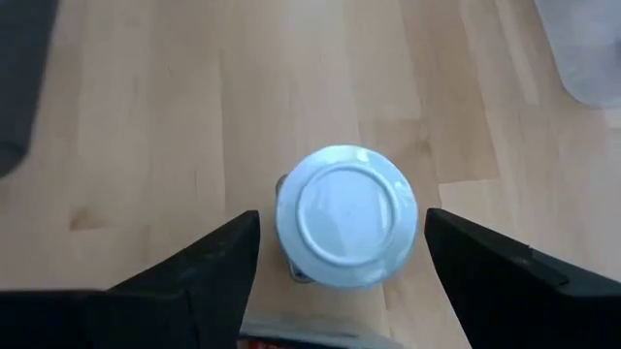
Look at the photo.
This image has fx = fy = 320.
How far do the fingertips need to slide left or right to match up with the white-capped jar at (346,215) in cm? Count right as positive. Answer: 0.1
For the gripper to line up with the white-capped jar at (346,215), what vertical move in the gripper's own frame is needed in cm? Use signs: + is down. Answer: -0.9
